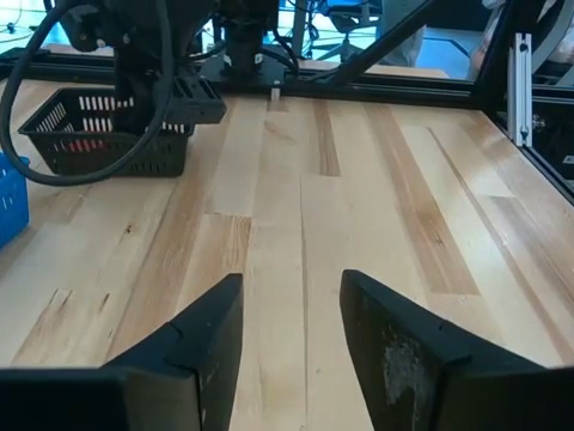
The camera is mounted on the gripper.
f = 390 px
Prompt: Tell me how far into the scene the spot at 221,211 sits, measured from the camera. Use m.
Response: 0.347 metres

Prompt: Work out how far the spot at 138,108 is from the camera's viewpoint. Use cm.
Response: 33.5 centimetres

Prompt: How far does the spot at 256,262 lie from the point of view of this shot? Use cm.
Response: 30.1 centimetres

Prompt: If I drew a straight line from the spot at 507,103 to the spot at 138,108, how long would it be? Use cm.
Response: 47.6 centimetres

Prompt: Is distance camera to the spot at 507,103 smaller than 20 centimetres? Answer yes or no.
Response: No

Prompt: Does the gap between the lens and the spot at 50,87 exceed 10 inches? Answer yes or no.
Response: Yes

